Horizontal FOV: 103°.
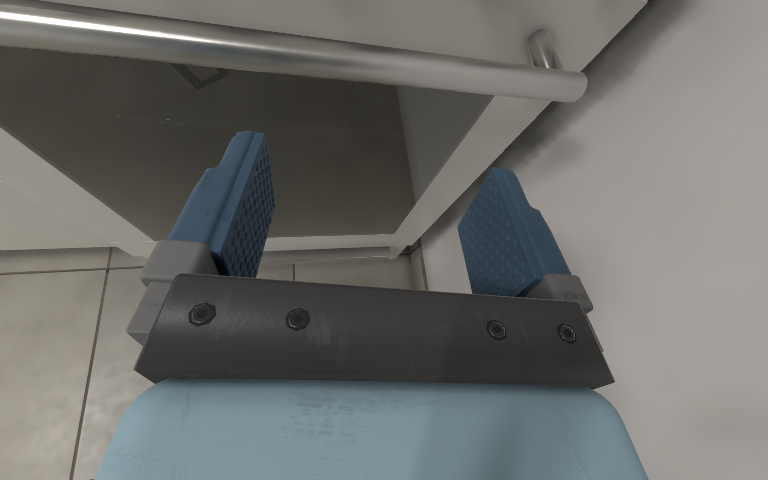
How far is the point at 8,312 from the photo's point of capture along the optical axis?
699 mm

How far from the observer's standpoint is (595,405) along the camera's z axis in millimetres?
62

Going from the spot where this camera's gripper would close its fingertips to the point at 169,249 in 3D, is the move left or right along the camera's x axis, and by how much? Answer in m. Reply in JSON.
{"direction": "left", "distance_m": 0.047}

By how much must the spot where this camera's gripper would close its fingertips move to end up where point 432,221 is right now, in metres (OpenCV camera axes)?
(0.102, -0.016, 0.498)

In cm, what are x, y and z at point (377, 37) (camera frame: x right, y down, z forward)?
(-0.5, -15.7, 23.8)

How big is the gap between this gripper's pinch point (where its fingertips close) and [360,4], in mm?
165

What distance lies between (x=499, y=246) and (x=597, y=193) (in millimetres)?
339

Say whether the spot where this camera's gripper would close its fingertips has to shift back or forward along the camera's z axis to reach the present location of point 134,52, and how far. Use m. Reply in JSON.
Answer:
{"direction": "forward", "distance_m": 0.035}

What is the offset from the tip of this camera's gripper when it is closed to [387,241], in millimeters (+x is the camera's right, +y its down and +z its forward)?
(11, 26, 586)

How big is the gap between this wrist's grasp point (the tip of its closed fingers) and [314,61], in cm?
10.9

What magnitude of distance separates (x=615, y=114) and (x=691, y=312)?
0.711 ft

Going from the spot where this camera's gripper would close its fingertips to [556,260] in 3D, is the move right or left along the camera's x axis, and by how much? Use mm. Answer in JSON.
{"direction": "right", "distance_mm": 56}

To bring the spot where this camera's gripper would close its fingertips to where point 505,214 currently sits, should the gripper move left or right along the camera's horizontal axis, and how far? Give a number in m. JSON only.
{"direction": "right", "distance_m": 0.046}

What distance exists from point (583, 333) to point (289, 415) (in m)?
0.067

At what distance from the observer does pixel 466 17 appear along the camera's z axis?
0.231 m

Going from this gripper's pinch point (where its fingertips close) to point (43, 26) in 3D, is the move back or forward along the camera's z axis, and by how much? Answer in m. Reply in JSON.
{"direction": "forward", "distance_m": 0.021}

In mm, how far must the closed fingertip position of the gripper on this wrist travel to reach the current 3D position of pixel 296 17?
171

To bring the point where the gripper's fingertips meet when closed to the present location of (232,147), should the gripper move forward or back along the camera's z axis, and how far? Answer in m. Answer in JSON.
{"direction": "back", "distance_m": 0.030}

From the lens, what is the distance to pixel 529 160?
0.473 m

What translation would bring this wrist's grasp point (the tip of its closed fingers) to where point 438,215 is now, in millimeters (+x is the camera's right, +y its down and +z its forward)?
(109, -26, 471)
